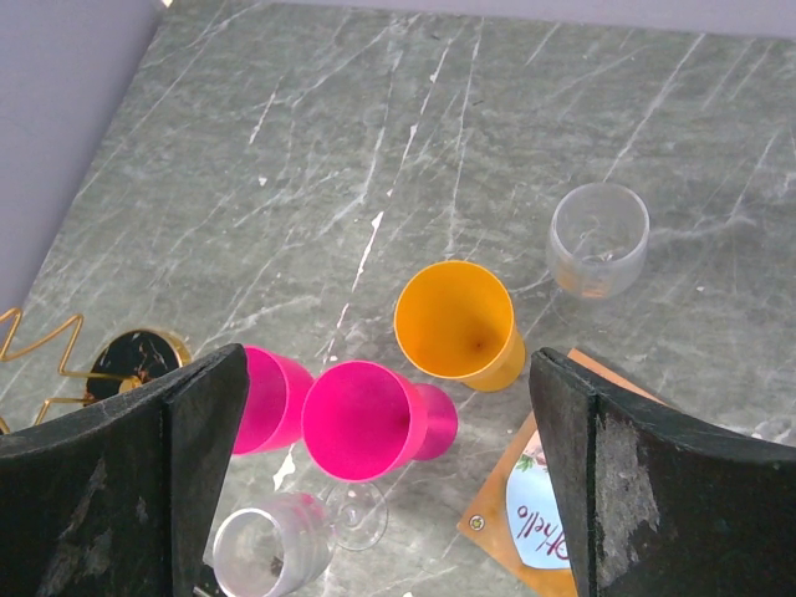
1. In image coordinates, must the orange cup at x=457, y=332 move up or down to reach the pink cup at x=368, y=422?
down
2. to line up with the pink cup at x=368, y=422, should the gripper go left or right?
left
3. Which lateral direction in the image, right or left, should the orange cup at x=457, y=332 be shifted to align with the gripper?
left
